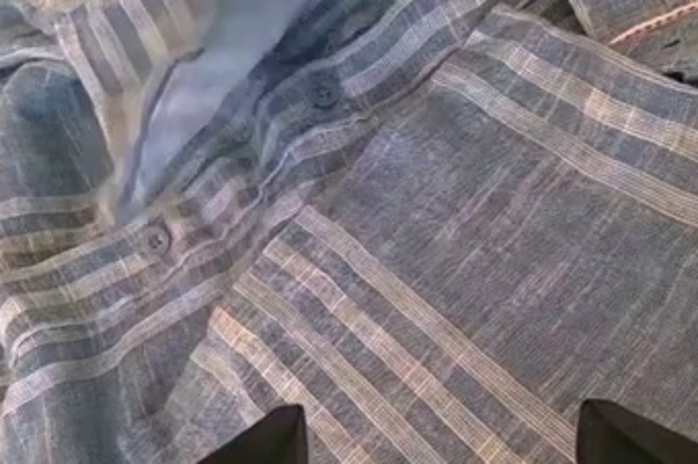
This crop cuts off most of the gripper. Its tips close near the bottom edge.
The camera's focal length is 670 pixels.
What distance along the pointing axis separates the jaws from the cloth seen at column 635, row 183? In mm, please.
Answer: 99 mm
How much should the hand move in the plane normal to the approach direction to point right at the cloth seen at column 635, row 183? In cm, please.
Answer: 6.3 cm to the right and 2.9 cm up
